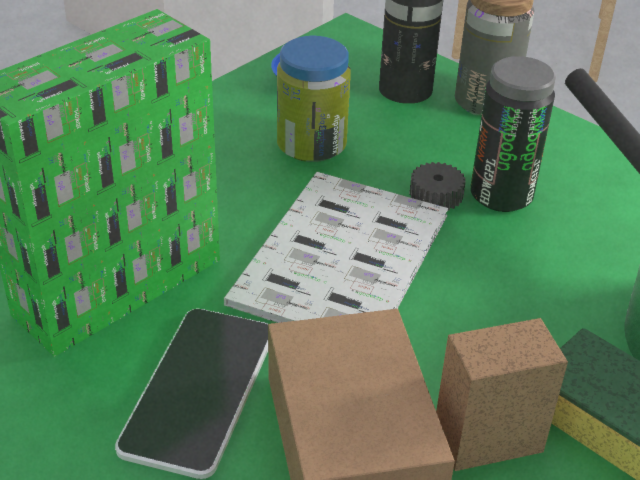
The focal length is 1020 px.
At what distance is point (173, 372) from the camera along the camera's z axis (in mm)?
795

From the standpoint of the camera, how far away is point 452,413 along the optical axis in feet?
2.38

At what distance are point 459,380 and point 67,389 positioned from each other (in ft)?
1.00

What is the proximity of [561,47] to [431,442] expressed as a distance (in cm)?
245.2

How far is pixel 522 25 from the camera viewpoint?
3.374ft

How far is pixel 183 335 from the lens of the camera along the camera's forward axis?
0.82m

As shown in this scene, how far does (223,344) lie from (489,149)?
0.31m

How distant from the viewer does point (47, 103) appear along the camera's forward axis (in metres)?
0.69

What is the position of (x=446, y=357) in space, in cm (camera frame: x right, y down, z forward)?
(8.9, 8.3, 71.9)

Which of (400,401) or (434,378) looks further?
(434,378)

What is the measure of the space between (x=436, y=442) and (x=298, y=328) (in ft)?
0.46

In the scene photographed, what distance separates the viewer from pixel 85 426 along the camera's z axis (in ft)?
2.50

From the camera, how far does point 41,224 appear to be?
0.73 m

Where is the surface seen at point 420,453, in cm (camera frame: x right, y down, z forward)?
(6.6, 14.1, 67.6)

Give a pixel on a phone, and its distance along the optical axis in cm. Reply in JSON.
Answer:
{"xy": [195, 394], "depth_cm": 77.8}

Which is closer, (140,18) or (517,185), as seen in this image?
(140,18)

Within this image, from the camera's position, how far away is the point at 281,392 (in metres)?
0.73
